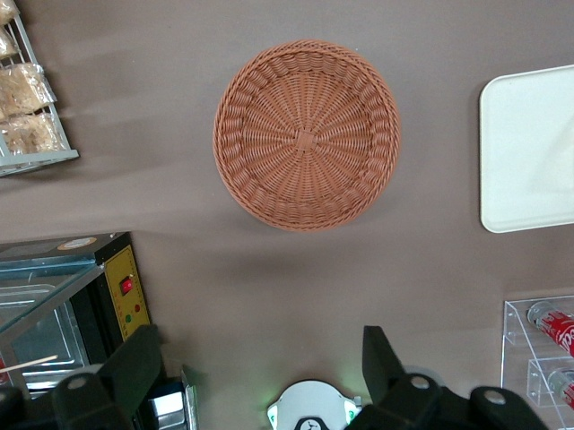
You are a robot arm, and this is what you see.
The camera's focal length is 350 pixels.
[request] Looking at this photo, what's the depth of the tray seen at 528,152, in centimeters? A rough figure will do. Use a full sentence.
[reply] In camera coordinates, the tray seen at 528,152 has a depth of 59 cm.
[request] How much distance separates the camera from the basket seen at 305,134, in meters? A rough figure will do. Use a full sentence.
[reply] Along the camera's viewing axis, the basket seen at 305,134 is 0.58 m out.
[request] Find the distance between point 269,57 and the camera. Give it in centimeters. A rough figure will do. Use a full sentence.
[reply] In camera coordinates, point 269,57 has a depth of 51 cm.
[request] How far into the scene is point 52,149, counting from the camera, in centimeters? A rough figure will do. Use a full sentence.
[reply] Seen from the camera, point 52,149 lies at a depth of 57 cm.
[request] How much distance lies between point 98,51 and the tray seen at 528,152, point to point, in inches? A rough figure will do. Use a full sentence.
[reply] The distance from point 98,51 to the tray seen at 528,152 is 29 in.
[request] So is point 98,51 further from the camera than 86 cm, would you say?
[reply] No.
